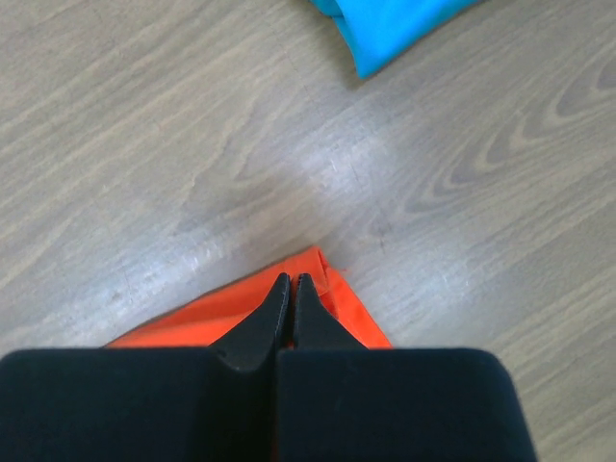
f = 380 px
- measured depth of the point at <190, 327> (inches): 7.8
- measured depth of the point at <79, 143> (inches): 7.3
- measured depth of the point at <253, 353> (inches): 2.9
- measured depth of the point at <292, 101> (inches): 7.5
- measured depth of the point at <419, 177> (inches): 7.8
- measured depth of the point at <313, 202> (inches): 7.7
